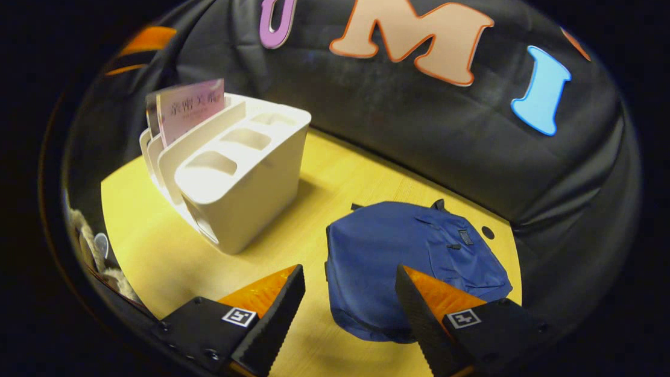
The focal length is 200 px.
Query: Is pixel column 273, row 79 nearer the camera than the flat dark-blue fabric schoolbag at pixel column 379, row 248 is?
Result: No.
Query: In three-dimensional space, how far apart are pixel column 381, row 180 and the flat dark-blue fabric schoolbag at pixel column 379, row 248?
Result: Around 283 millimetres, point to point.
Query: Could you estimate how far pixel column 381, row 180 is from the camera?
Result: Looks like 541 millimetres.
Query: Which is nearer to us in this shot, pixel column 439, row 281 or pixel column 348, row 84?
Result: Going with pixel column 439, row 281.
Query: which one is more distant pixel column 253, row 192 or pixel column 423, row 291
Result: I'd go with pixel column 253, row 192.
